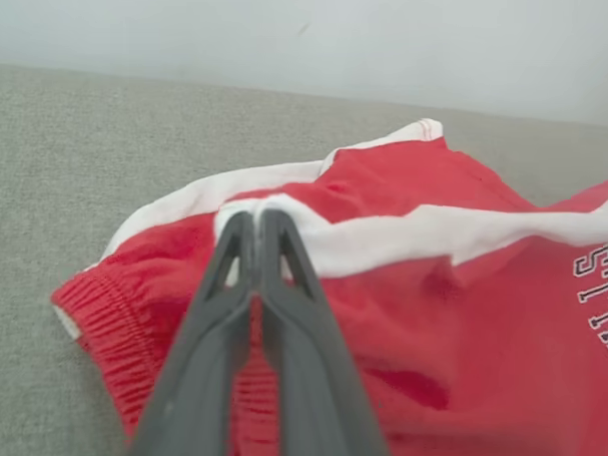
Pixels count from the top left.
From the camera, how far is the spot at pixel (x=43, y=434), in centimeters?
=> Approximately 15 centimeters.
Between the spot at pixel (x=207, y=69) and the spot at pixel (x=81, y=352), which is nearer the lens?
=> The spot at pixel (x=81, y=352).
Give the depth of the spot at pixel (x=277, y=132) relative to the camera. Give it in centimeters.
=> Approximately 33 centimeters.
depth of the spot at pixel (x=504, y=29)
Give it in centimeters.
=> Approximately 59 centimeters.
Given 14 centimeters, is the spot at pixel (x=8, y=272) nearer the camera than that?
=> Nope.
